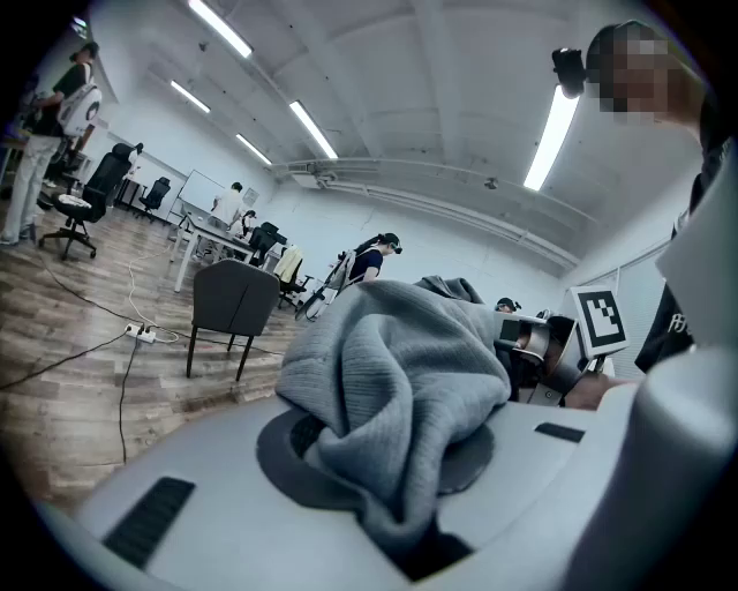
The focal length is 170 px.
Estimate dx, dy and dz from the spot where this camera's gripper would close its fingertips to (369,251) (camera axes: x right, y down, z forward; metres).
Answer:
(-0.001, -0.453, 1.458)

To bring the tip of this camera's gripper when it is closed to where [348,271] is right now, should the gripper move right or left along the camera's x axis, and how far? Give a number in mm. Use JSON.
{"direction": "left", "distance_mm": 189}

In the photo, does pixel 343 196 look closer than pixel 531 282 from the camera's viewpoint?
No

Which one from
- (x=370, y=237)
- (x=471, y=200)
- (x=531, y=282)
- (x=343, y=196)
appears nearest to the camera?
(x=531, y=282)

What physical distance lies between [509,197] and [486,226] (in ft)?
2.545

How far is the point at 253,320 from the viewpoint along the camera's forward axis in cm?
84.1

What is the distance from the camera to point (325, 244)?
383.8 centimetres

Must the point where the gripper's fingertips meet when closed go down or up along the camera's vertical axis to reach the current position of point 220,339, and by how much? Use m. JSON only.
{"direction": "down", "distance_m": 0.339}

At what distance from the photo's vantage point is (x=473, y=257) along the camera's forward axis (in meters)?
2.661

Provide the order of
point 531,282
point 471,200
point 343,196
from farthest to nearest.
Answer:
point 343,196, point 471,200, point 531,282

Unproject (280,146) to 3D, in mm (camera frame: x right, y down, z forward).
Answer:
(-2365, -3997, 3531)

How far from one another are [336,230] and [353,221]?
45.5 centimetres

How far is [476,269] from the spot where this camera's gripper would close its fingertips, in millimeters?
3098

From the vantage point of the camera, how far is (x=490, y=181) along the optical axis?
166.1 cm

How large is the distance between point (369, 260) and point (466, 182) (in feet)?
7.673

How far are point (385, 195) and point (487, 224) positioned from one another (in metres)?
1.847

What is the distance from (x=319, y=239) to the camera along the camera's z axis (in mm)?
3943

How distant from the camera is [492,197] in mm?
2418

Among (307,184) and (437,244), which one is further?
(307,184)

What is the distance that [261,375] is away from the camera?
113.9 centimetres

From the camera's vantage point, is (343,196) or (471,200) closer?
(471,200)

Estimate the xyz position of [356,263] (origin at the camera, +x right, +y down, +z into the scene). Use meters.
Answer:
(-0.110, -0.283, 1.576)

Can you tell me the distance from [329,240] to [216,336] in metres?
3.098

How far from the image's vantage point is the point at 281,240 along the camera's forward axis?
4229mm

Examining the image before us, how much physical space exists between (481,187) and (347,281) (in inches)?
109.19

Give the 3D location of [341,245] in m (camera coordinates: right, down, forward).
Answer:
(-0.583, -1.068, 3.666)

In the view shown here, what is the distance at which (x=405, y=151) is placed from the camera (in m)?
2.804
